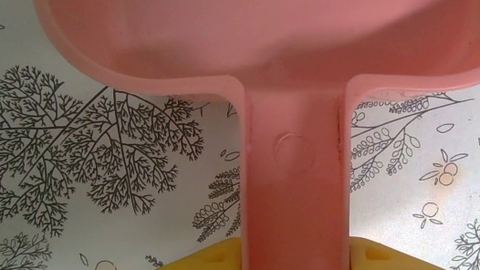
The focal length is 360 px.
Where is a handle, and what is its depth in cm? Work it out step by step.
Position in the image: (295, 202)
Opposite edges: (243, 217), (348, 217)
Apparent size = 348 - 243 = 105 px
Actual size ~ 2.3 cm
Depth = focal length * actual size / apparent size = 360 * 2.3 / 105 = 7.9 cm
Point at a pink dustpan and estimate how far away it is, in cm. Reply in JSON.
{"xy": [292, 12], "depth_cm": 11.8}
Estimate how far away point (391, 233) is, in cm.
13.1
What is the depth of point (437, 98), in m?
0.129
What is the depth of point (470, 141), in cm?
13.0
